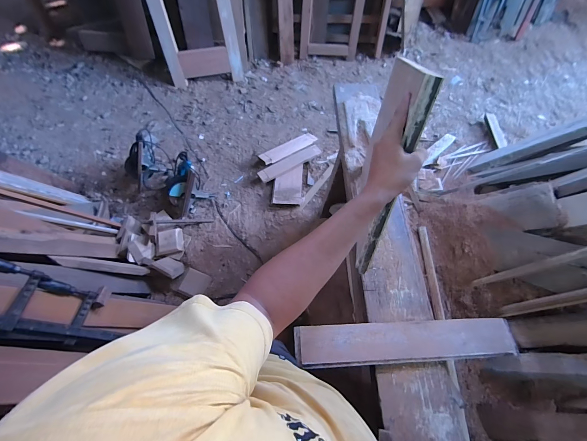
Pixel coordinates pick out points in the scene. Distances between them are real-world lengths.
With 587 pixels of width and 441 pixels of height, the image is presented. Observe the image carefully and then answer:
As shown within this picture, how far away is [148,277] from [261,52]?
1943 millimetres

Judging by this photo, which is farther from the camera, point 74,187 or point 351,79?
point 351,79

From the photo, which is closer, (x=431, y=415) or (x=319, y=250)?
(x=319, y=250)

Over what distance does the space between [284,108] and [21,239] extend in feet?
5.67

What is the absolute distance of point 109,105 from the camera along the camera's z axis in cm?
203.1

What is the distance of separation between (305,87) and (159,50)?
114.0 centimetres

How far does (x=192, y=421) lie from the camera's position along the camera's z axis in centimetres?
15.8

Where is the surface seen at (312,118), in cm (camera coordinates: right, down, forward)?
(14.6, -77.4, 207.9)

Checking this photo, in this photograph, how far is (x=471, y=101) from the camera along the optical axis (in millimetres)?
2229

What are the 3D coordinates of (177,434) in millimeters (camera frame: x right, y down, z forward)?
(-62, 114, 147)

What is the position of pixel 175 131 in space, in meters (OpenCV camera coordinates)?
(-0.841, -0.634, 1.951)

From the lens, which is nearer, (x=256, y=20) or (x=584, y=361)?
(x=584, y=361)

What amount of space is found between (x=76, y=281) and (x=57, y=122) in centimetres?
147.2

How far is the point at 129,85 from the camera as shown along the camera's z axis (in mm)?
2124

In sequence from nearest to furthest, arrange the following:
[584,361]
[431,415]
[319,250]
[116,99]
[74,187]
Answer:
[319,250], [431,415], [584,361], [74,187], [116,99]

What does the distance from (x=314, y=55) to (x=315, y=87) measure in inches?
14.57

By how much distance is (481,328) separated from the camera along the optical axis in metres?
0.75

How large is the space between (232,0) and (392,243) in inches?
81.93

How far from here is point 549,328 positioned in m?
1.04

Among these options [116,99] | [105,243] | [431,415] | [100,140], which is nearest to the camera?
[431,415]

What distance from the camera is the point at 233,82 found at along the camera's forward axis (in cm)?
217.9

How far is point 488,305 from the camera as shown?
117.1 centimetres

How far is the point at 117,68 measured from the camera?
2.16 m
